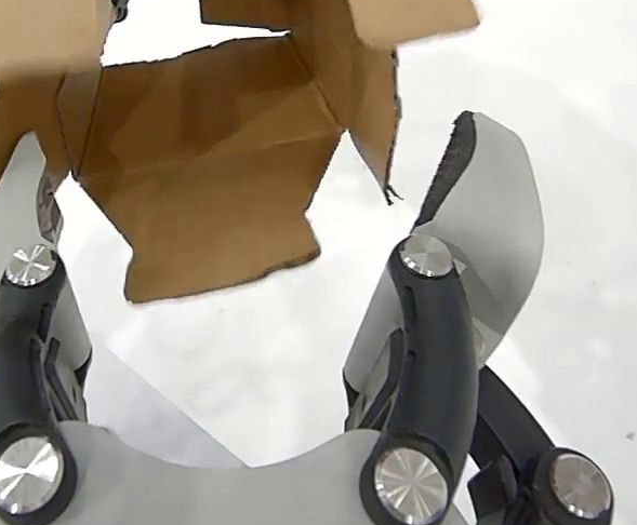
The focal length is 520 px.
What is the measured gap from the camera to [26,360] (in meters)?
0.075

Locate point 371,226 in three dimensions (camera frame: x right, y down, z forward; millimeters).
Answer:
(31, -23, 403)

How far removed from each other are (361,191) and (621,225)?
0.169 meters

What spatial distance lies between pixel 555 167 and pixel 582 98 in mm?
50

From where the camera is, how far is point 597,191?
342mm

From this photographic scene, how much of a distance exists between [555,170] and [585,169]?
17mm

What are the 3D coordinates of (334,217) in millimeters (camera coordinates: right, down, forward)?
(4, -30, 417)

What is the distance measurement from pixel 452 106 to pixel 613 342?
0.177 meters

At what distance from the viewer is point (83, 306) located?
1.731 ft

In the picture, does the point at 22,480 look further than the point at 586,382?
No

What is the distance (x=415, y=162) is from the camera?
0.393m

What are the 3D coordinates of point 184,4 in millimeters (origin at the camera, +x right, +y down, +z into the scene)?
(-157, -277, 521)

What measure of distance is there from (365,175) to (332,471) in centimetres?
35.1

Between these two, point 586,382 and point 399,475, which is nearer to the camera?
point 399,475

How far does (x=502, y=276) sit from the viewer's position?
0.329ft

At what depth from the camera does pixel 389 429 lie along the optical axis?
77mm

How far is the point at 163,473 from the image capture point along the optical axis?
67 millimetres

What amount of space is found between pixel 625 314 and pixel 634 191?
71mm

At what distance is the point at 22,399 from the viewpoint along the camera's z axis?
2.76 inches

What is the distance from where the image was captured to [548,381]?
34.6 centimetres
